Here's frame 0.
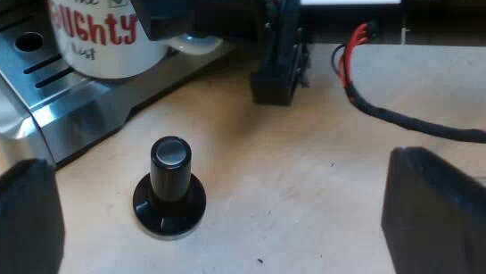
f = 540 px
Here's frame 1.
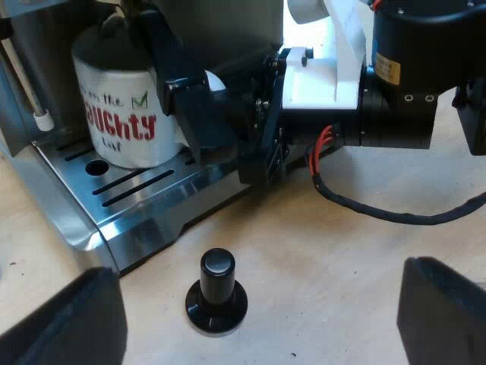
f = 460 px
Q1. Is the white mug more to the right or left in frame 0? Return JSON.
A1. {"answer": "left"}

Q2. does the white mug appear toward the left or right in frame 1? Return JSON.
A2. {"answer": "left"}

